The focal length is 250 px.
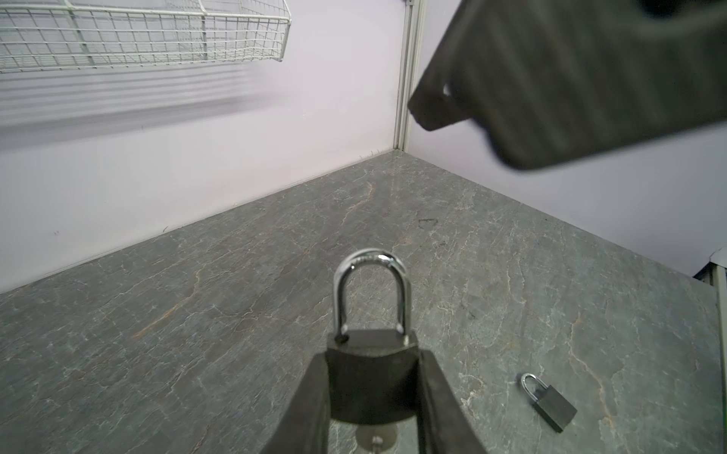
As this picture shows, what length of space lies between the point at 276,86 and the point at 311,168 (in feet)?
0.650

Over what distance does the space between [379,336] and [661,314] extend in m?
0.512

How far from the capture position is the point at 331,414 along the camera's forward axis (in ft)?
0.295

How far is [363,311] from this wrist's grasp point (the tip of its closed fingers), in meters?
0.268

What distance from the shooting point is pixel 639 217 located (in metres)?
0.479

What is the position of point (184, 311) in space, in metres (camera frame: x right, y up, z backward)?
(-0.249, -0.111, -0.345)

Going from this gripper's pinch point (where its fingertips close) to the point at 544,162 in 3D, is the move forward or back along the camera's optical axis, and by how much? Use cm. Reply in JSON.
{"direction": "back", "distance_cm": 4.7}

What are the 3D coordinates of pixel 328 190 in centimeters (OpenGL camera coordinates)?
(-9.4, 7.2, -60.0)

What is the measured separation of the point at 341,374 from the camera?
8.6 cm

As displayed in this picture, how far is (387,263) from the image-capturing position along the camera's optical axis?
0.085 metres

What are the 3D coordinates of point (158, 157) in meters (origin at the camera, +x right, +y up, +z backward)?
(-0.365, 0.108, -0.444)

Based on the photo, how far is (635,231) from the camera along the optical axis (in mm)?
486

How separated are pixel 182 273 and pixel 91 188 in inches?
7.63

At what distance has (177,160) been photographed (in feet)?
1.523

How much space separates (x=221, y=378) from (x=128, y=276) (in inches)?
9.53

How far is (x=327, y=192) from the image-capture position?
59.2 cm

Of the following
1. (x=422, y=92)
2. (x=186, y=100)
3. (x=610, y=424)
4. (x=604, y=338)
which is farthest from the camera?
(x=186, y=100)

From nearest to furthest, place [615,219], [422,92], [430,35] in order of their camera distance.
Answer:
[422,92] → [615,219] → [430,35]

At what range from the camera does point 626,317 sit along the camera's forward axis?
0.363 meters

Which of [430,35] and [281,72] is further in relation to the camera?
[430,35]

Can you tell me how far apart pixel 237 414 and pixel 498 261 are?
41.9cm

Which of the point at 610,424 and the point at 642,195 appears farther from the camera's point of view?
the point at 642,195

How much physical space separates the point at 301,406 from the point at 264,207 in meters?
0.515

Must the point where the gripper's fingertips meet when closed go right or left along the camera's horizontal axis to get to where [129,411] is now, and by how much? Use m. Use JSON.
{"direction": "left", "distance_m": 0.240}

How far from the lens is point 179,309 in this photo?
34.6cm

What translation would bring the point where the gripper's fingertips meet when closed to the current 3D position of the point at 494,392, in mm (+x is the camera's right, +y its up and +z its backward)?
(140, -124, -188)
